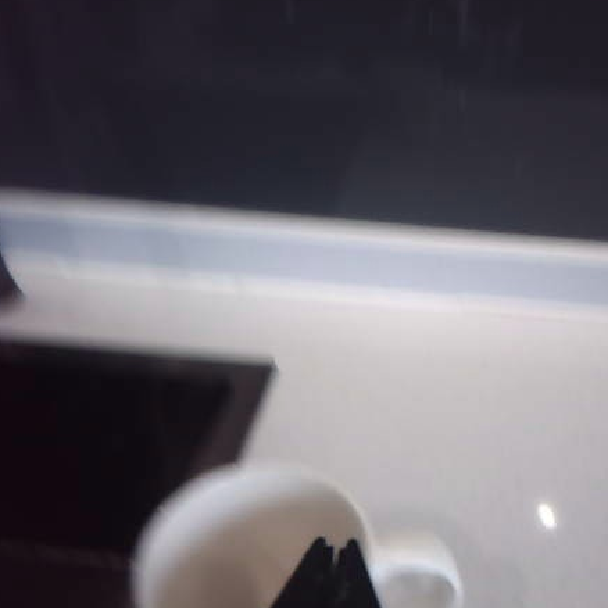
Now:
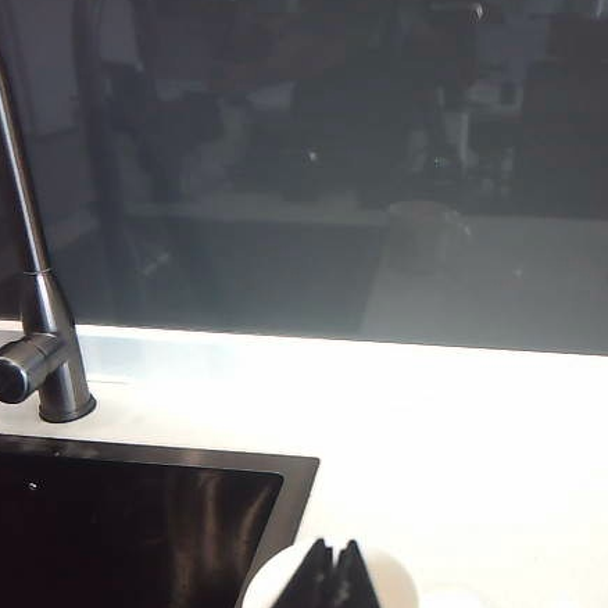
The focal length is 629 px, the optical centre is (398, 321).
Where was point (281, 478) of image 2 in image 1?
[227, 383]
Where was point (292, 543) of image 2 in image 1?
[234, 459]
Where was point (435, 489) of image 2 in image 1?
[407, 400]
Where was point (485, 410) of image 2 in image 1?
[470, 311]
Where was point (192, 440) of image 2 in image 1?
[128, 340]
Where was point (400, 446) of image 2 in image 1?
[370, 351]
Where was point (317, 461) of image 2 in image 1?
[272, 366]
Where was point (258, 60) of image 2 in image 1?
out of view
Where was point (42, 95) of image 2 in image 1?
out of view
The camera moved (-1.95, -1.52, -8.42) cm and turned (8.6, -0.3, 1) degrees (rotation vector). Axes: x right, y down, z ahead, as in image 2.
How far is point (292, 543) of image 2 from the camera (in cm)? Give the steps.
In image 1: (234, 459)
Lens distortion: small
With the camera's turn undone = (234, 459) rotated by (-8.6, 0.3, -1) degrees = (233, 565)
Parallax in x = 233 - 292 = -59 px
Pixels from centre = 233 - 398 = -165 px
Depth = (focal length × move right - pixels from centre × move ahead) / parallax = (629 × (-1.95) - (-165) × (-8.42)) / (-59) = (-1226.55 - 1389.3) / (-59) = -2615.85 / (-59) = 44.3 cm
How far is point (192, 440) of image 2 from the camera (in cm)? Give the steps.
In image 1: (128, 340)
Lens distortion: small
With the camera's turn undone = (128, 340) rotated by (-8.6, 0.3, -1) degrees = (129, 440)
Parallax in x = 129 - 192 = -63 px
Pixels from centre = 129 - 398 = -269 px
Depth = (focal length × move right - pixels from centre × move ahead) / parallax = (629 × (-1.95) - (-269) × (-8.42)) / (-63) = (-1226.55 - 2264.98) / (-63) = -3491.53 / (-63) = 55.4 cm
